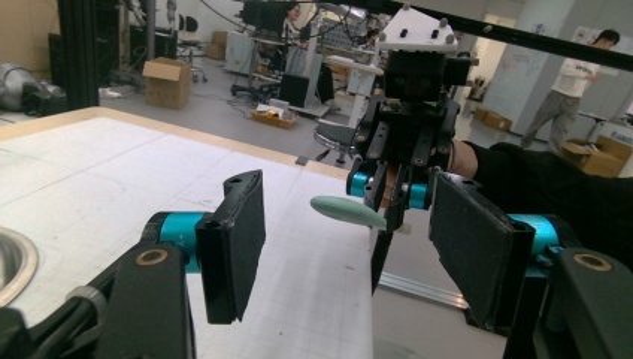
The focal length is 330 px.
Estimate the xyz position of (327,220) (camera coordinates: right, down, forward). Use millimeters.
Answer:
(15, 55, 433)

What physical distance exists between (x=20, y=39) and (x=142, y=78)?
0.96 m

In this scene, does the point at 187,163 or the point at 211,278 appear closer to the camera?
the point at 211,278

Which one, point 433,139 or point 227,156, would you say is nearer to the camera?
point 433,139

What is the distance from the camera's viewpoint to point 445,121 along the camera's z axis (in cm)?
24.3

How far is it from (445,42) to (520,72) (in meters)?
6.26

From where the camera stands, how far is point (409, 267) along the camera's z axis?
4.868 feet

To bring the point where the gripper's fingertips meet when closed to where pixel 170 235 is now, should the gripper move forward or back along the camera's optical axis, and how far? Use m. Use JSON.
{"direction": "back", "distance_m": 0.037}

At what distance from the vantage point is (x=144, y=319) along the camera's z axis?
51 mm

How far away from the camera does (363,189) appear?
21.1 centimetres

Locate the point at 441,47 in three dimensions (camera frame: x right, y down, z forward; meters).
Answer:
(0.082, -0.087, 0.212)

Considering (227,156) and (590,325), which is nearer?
(590,325)

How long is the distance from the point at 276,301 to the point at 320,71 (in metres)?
3.73

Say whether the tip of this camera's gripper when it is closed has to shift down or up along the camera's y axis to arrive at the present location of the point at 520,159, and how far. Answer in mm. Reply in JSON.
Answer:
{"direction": "up", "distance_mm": 26}

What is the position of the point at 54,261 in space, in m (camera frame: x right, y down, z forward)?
(-0.222, 0.069, 0.272)

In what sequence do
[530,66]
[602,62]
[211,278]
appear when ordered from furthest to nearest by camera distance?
[530,66], [602,62], [211,278]

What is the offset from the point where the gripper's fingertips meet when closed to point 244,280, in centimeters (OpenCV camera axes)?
(-2.8, 1.8, -3.1)

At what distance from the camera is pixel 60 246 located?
0.29 m

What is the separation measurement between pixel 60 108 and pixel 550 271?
2.58 metres

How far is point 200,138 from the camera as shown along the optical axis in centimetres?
62.9

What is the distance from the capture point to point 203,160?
518 millimetres

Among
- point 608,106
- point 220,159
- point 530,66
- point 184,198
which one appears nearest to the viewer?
point 184,198

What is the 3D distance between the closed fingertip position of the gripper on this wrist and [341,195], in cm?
40.2

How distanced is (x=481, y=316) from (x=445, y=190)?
1.36 inches

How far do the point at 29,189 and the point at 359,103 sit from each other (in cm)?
332.3

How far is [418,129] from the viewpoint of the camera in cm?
24.6

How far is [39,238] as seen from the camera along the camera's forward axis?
11.46 inches
